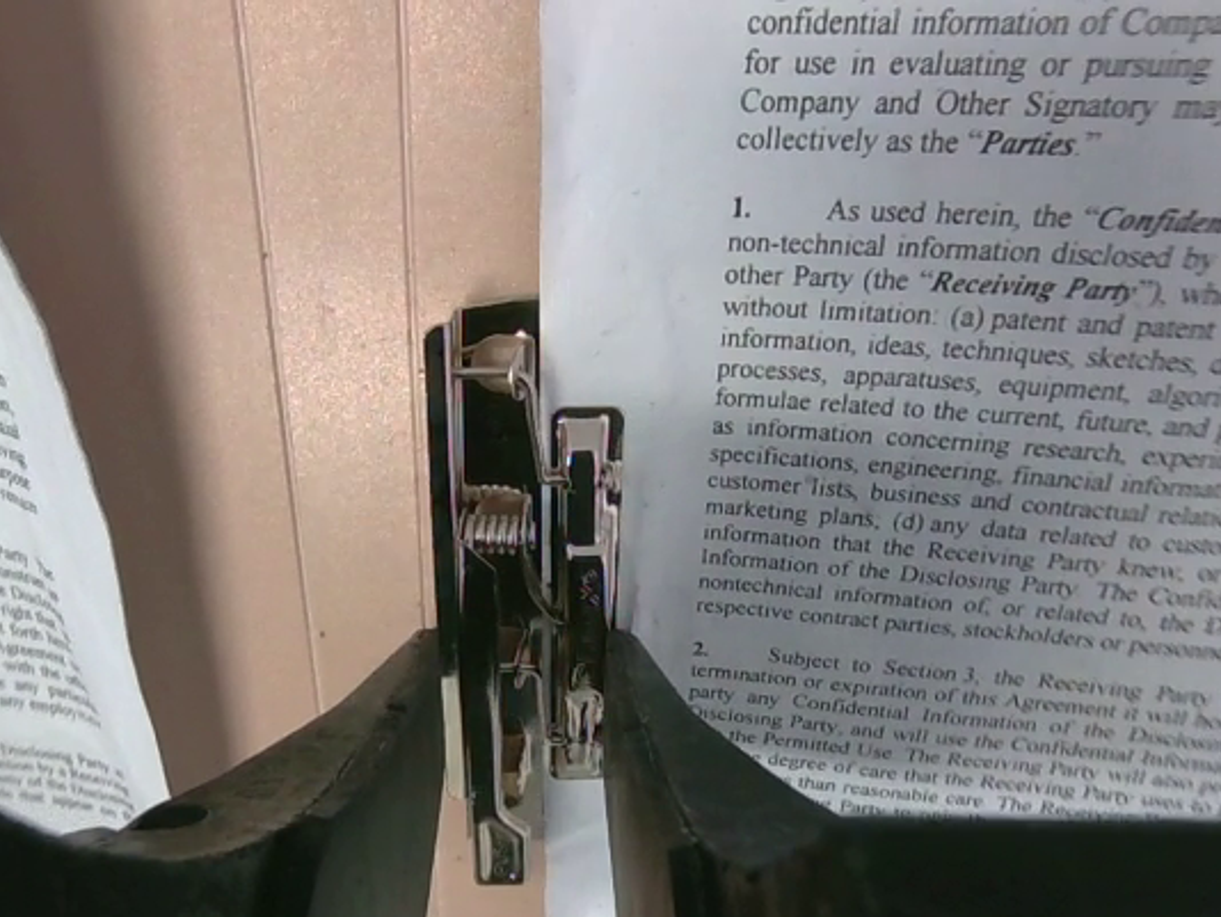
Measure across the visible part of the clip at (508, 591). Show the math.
True size ≈ 2.7 cm
Edge pixels: (437, 595), (616, 586)
Size in pixels = sqrt((616 - 437)^2 + (595 - 586)^2) = 179 px
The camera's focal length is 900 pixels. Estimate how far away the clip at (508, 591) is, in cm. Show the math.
Distance = focal length * true size / size in pixels = 900 * 2.7 / 179 = 13.6 cm
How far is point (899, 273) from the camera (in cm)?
11.7
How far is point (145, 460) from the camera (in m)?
0.15
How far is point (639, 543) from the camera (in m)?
0.14
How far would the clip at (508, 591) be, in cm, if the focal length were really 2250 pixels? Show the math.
Distance = focal length * true size / size in pixels = 2250 * 2.7 / 179 = 33.9 cm
